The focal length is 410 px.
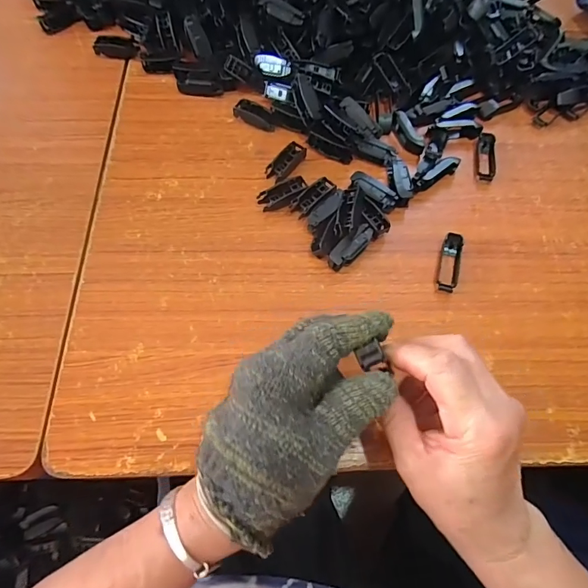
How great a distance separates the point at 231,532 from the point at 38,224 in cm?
31.5

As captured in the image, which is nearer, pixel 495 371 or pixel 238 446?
pixel 238 446

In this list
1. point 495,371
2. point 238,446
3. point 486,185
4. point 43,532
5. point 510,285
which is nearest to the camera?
point 238,446

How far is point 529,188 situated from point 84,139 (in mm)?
449

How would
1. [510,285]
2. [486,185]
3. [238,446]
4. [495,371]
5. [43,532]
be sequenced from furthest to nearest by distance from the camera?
1. [43,532]
2. [486,185]
3. [510,285]
4. [495,371]
5. [238,446]

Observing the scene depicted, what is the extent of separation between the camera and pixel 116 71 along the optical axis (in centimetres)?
45.9

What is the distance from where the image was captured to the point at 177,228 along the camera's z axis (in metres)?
0.377

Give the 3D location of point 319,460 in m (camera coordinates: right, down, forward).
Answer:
(0.014, 0.093, 0.229)

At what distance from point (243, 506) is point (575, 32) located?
656 millimetres

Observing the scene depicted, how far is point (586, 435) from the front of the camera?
311mm

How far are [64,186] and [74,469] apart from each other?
25.7cm

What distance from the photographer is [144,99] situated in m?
0.445

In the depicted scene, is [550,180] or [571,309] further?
[550,180]

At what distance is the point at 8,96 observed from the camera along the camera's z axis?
0.435m

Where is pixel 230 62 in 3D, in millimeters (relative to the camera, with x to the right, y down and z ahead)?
(-67, -245, 436)

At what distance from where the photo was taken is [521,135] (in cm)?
44.1

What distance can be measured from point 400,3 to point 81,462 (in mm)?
557

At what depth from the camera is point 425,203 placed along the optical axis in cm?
40.3

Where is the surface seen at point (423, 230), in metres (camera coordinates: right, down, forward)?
(0.122, -0.060, 0.388)

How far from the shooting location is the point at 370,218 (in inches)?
14.72

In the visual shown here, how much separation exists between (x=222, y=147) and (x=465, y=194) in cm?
24.8

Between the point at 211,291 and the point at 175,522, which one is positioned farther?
the point at 211,291

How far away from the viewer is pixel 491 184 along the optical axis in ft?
1.345
